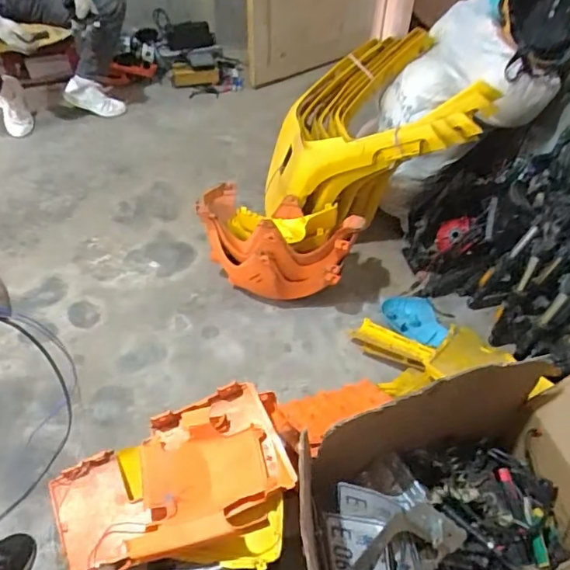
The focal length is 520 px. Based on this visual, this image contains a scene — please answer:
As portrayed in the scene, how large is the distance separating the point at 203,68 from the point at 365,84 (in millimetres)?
976

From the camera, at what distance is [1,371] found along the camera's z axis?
1.404 m

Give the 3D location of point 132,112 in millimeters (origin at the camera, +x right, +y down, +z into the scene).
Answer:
(-644, -729, 2212)

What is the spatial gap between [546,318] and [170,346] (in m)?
0.998

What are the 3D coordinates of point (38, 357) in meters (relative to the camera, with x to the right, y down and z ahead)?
(-0.665, 0.196, 1.414)

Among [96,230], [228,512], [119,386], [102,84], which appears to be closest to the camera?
[228,512]

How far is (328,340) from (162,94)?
1495 millimetres

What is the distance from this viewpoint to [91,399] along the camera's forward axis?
4.440 ft

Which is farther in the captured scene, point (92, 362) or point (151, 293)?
point (151, 293)

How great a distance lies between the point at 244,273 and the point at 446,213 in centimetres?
67.4

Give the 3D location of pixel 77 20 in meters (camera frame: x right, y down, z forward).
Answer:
(-0.732, -0.931, 1.846)

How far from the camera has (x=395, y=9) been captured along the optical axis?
8.373 feet

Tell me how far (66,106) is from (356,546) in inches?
84.30

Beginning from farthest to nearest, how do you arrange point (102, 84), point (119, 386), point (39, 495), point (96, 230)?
point (102, 84) → point (96, 230) → point (119, 386) → point (39, 495)

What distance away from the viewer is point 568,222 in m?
1.272

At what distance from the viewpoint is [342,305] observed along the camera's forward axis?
5.199ft

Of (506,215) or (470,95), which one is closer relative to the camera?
(470,95)

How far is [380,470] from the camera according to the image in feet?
3.476

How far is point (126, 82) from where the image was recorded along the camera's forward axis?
2272 millimetres

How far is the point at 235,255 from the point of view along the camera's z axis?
148.6 centimetres

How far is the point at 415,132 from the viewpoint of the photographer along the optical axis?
140.3 cm

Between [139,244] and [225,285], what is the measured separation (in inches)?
13.09
